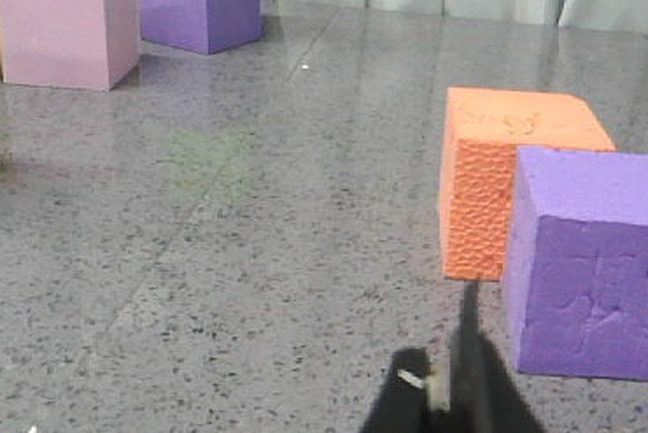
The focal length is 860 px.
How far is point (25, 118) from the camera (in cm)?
45.7
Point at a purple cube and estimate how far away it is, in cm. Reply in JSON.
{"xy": [617, 237], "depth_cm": 26.5}
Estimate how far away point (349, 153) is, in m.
0.451
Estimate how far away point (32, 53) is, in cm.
49.7
